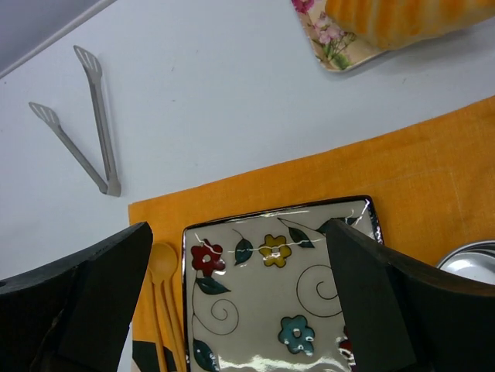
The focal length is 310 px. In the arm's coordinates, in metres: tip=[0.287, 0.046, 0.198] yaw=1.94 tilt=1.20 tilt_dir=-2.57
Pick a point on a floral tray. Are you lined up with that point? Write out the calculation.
Floral tray: pixel (339, 49)
Going straight down, the gripper lands at: (325, 249)
Gap right in the picture ≈ 0.034 m
Gap up in the picture ≈ 0.206 m
Picture right, in the arm's axes = (cos(yaw), sin(yaw)) = (cos(1.94), sin(1.94)) = (-0.361, 0.933)
Picture up, in the arm's axes = (-sin(yaw), cos(yaw)) = (-0.933, -0.361)
Move = gap right * picture right + gap up * picture up = 0.034 * (-0.361, 0.933) + 0.206 * (-0.933, -0.361) = (-0.204, -0.043) m
Target = tip + move = (0.287, 0.046) + (-0.204, -0.043) = (0.083, 0.003) m
Length of the move = sqrt((-0.204)^2 + (-0.043)^2) = 0.208 m
Lined up (within 0.02 m)? 0.208 >= 0.02, so no
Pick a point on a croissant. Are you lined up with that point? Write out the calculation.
Croissant: pixel (390, 23)
Going straight down, the gripper lands at: (325, 249)
Gap right in the picture ≈ 0.084 m
Gap up in the picture ≈ 0.176 m
Picture right, in the arm's axes = (cos(yaw), sin(yaw)) = (cos(1.94), sin(1.94)) = (-0.361, 0.933)
Picture up, in the arm's axes = (-sin(yaw), cos(yaw)) = (-0.933, -0.361)
Move = gap right * picture right + gap up * picture up = 0.084 * (-0.361, 0.933) + 0.176 * (-0.933, -0.361) = (-0.195, 0.015) m
Target = tip + move = (0.287, 0.046) + (-0.195, 0.015) = (0.092, 0.061) m
Length of the move = sqrt((-0.195)^2 + 0.015^2) = 0.196 m
Lined up (within 0.02 m)? 0.196 >= 0.02, so no
